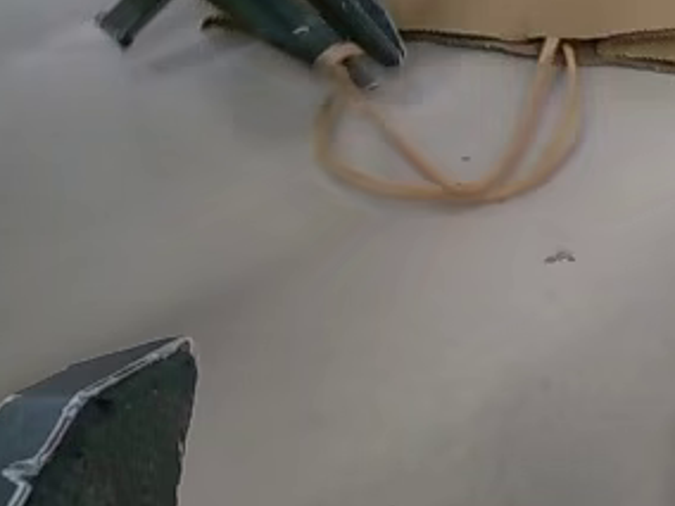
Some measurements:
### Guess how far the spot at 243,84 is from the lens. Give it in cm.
33.5

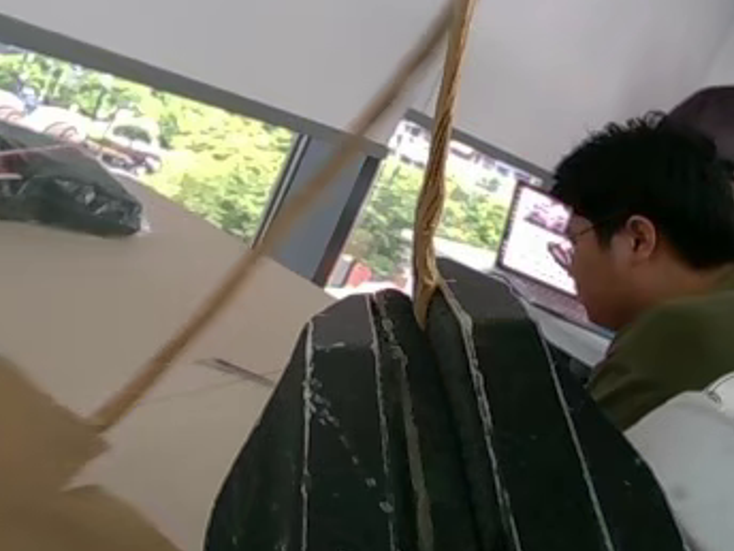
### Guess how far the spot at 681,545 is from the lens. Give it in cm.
6.0

